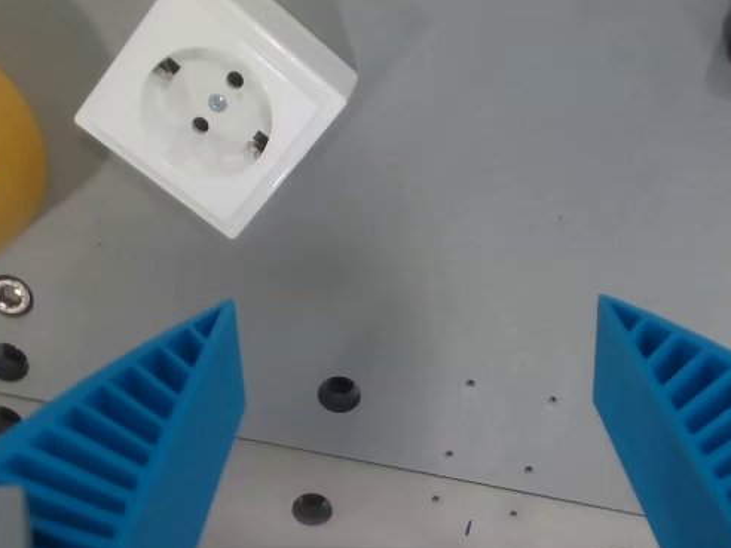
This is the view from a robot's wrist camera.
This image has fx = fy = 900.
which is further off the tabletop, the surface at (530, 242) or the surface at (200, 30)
the surface at (200, 30)
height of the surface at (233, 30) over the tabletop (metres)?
roughly 0.047 metres
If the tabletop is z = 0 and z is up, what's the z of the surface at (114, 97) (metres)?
roughly 0.048 metres
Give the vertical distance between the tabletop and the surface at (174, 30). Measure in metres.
roughly 0.047 metres
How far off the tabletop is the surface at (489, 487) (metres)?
roughly 0.000 metres
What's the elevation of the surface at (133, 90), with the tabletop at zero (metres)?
roughly 0.048 metres
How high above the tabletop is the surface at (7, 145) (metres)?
roughly 0.029 metres
